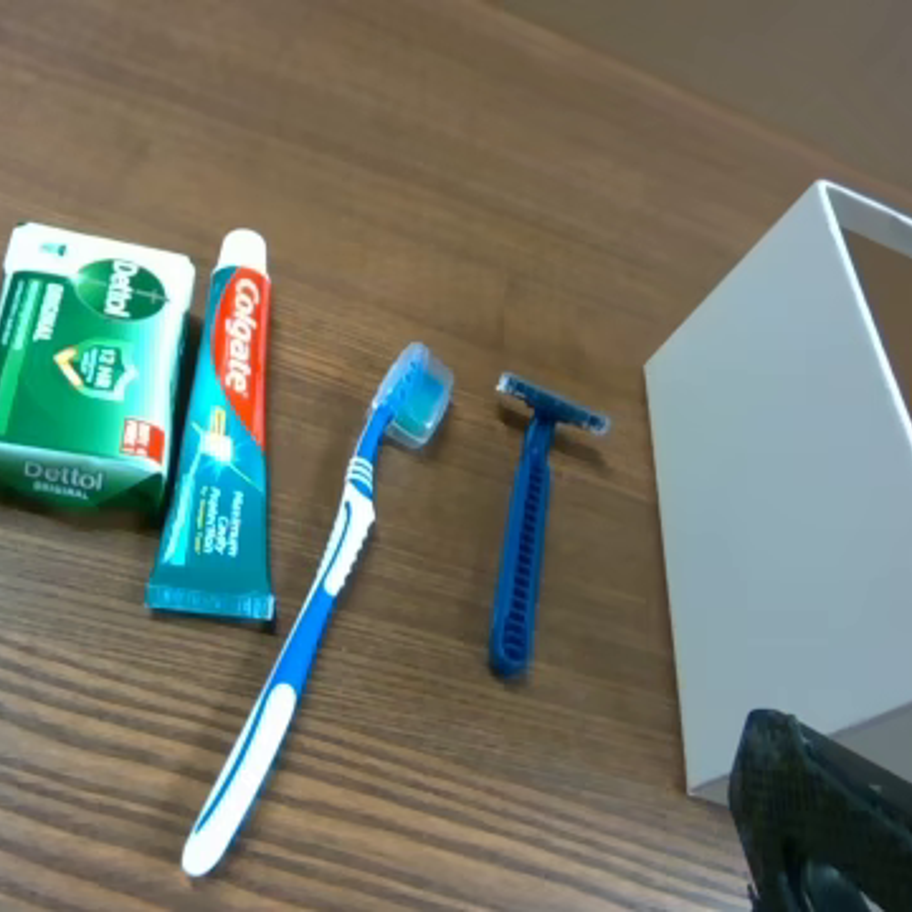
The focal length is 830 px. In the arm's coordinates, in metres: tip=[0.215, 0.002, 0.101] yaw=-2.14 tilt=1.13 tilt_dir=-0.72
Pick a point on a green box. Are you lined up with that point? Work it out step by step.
Green box: pixel (64, 419)
Spot straight below the gripper: (176, 902)
Error right in the image ≈ -0.048 m
Error up in the image ≈ 0.107 m
Image right, in the arm's axes = (cos(yaw), sin(yaw)) = (cos(-2.14), sin(-2.14)) = (-0.539, -0.842)
Image up, in the arm's axes = (-sin(yaw), cos(yaw)) = (0.842, -0.539)
Move = error right × image right + error up × image up = -0.048 × (-0.539, -0.842) + 0.107 × (0.842, -0.539) = (0.116, -0.017) m
New position = tip + move = (0.215, 0.002) + (0.116, -0.017) = (0.331, -0.015) m
Distance to move = √(0.116² + (-0.017)²) = 0.117 m
Lined up (within 0.02 m)? 0.117 ≥ 0.02, so no
